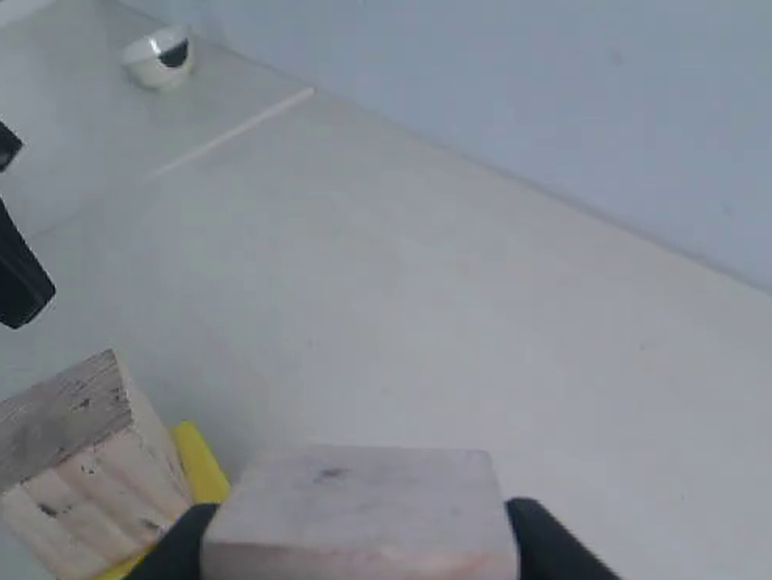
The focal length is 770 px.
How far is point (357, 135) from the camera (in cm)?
82.0
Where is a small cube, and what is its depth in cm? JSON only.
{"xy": [83, 476], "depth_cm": 24.4}
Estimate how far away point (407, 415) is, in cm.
48.3
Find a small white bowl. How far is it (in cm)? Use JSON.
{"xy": [160, 58], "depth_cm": 112.8}
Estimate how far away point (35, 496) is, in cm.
24.0
